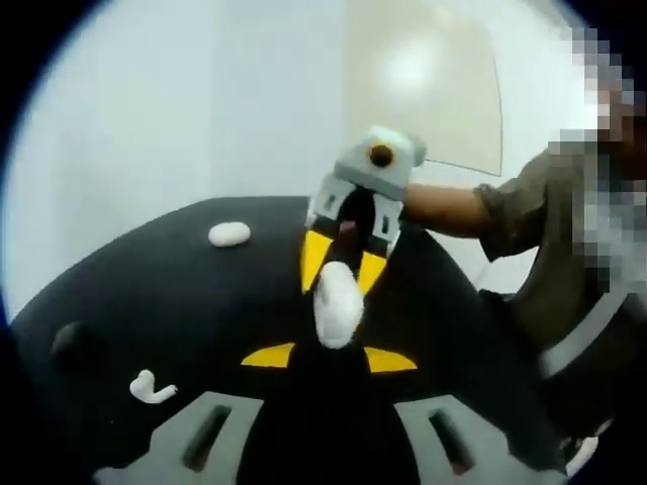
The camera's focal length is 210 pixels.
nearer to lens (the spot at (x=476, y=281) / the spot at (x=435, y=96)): spot at (x=435, y=96)
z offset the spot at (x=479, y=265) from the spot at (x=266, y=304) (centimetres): 51
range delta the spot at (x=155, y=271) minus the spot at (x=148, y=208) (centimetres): -22
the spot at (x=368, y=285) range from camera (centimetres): 16
